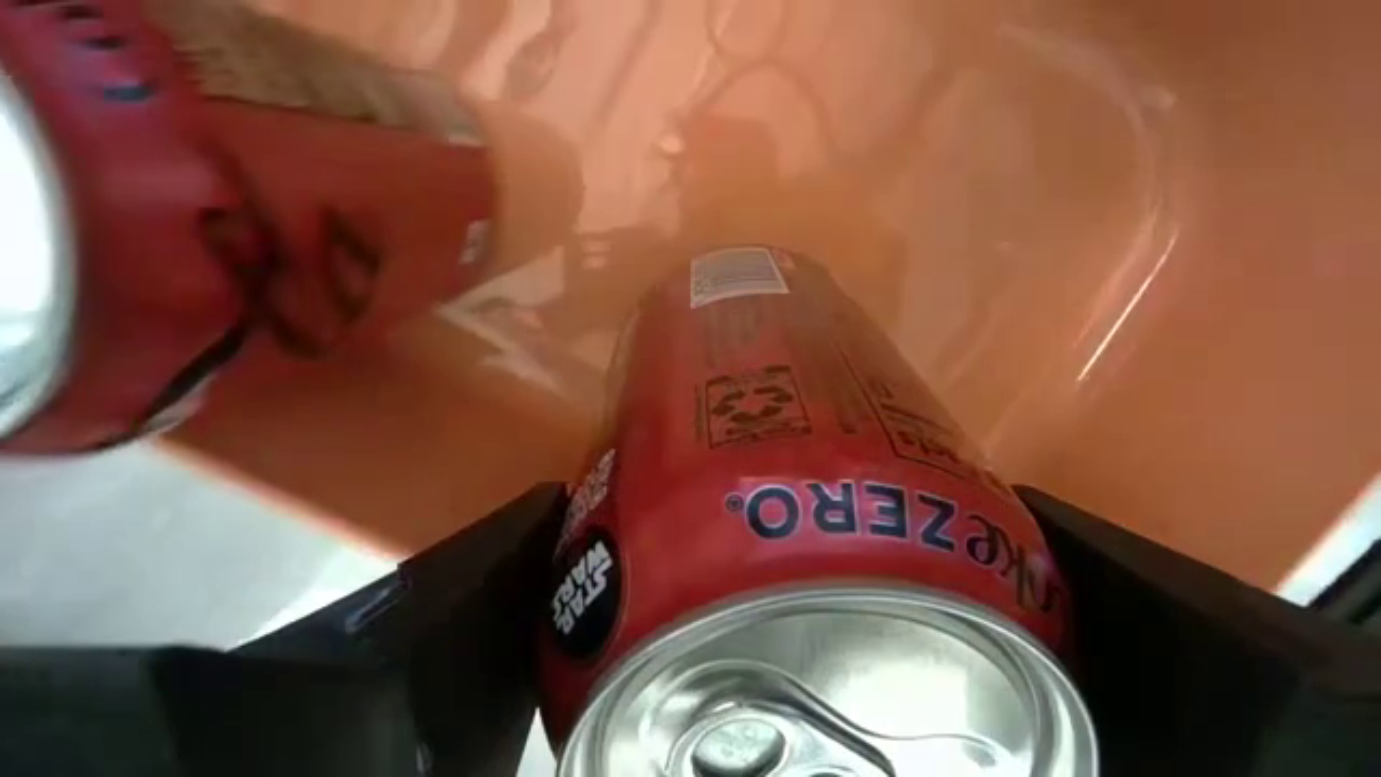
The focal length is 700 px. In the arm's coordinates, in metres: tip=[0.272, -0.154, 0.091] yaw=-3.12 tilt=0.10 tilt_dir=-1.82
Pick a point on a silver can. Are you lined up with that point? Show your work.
Silver can: at (816, 680)
Spot straight below the gripper: (761, 517)
Gap right in the picture ≈ 0.000 m
Gap up in the picture ≈ 0.002 m
Picture right, in the arm's axes = (cos(yaw), sin(yaw)) = (cos(-3.12), sin(-3.12)) = (-1.000, -0.022)
Picture up, in the arm's axes = (-sin(yaw), cos(yaw)) = (0.022, -1.000)
Move = gap right × picture right + gap up × picture up = 0.000 × (-1.000, -0.022) + 0.002 × (0.022, -1.000) = (0.000, -0.002) m
New position = tip + move = (0.272, -0.154) + (0.000, -0.002) = (0.272, -0.156) m
Length of the move = √(0.000² + (-0.002)²) = 0.002 m
Lined up (within 0.02 m)? 0.002 < 0.02, so yes
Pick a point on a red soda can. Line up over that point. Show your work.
Red soda can: at (803, 626)
Spot straight below the gripper: (761, 517)
Gap right in the picture ≈ -0.002 m
Gap up in the picture ≈ 0.009 m, after correcting for the viewing angle (in raw pixels, the point is below the landing spot)
Picture right, in the arm's axes = (cos(yaw), sin(yaw)) = (cos(-3.12), sin(-3.12)) = (-1.000, -0.022)
Picture up, in the arm's axes = (-sin(yaw), cos(yaw)) = (0.022, -1.000)
Move = gap right × picture right + gap up × picture up = -0.002 × (-1.000, -0.022) + 0.009 × (0.022, -1.000) = (0.002, -0.009) m
New position = tip + move = (0.272, -0.154) + (0.002, -0.009) = (0.274, -0.163) m
Length of the move = √(0.002² + (-0.009)²) = 0.009 m
Lined up before the move (within 0.02 m)? 0.009 < 0.02, so yes
